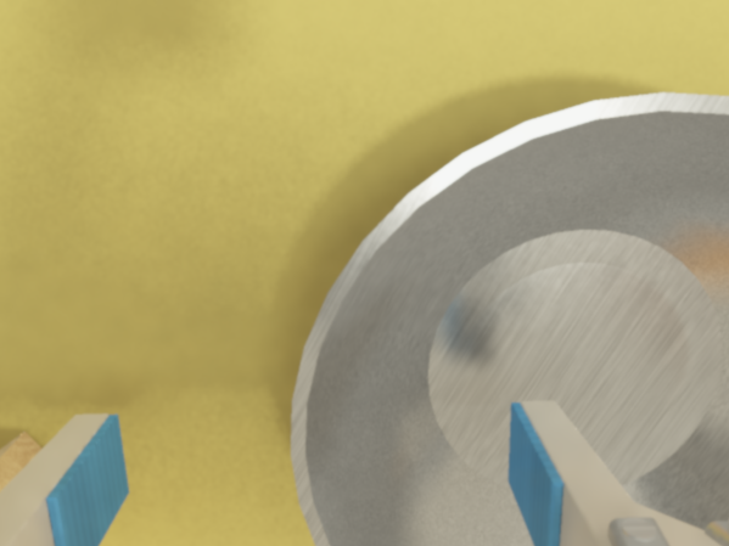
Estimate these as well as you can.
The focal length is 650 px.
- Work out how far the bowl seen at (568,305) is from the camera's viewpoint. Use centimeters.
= 16.2
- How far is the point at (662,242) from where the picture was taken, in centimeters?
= 15.6
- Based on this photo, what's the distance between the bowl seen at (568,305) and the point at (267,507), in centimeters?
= 10.0
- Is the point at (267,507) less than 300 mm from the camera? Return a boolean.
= True
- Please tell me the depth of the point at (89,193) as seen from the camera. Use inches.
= 6.2
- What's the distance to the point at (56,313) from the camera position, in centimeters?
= 16.5
